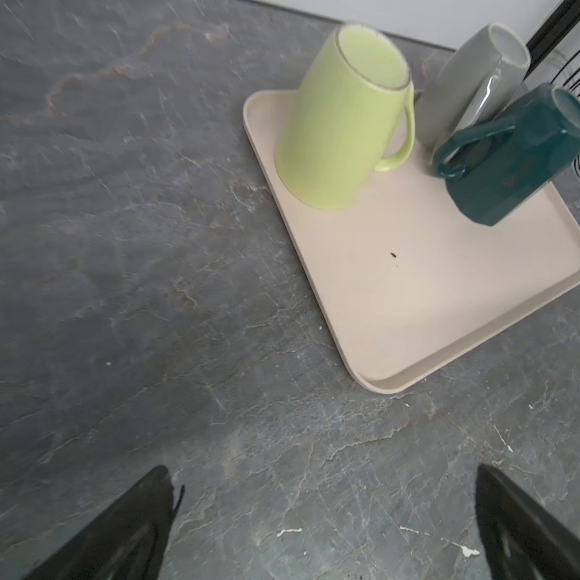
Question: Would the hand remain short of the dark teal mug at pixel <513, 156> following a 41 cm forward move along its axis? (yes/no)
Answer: no

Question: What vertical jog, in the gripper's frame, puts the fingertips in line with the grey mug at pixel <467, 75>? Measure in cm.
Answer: 12.2 cm up

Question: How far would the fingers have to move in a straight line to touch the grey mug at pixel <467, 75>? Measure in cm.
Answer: 35.0 cm

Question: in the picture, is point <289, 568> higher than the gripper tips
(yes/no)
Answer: no

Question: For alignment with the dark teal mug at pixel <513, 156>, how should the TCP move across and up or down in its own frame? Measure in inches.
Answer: 6.8 in to the right and 2.3 in up

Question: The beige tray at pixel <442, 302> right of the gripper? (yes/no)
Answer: yes

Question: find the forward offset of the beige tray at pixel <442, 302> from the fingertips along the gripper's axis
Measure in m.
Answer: 0.203 m

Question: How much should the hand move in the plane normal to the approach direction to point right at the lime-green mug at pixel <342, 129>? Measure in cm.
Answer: 1.1 cm to the right and 8.1 cm up

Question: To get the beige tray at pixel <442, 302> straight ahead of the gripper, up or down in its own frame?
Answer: down

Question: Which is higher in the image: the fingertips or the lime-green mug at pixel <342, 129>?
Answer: the lime-green mug at pixel <342, 129>

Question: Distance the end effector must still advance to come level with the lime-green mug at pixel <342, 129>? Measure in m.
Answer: 0.183 m

